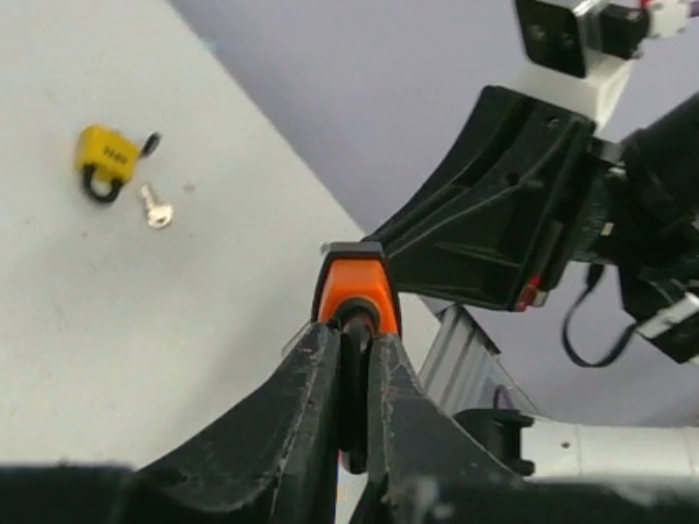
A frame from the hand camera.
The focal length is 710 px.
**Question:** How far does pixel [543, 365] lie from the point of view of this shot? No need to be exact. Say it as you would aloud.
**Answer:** ninety-three centimetres

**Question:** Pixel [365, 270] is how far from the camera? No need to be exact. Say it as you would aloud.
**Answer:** seventeen centimetres

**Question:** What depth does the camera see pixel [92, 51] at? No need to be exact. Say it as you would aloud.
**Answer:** sixty-nine centimetres

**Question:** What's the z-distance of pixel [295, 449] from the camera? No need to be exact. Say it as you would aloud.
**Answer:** eight centimetres

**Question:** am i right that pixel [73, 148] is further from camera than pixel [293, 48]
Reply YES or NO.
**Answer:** NO

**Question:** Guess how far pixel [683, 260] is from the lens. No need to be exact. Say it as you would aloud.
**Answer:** thirty-nine centimetres

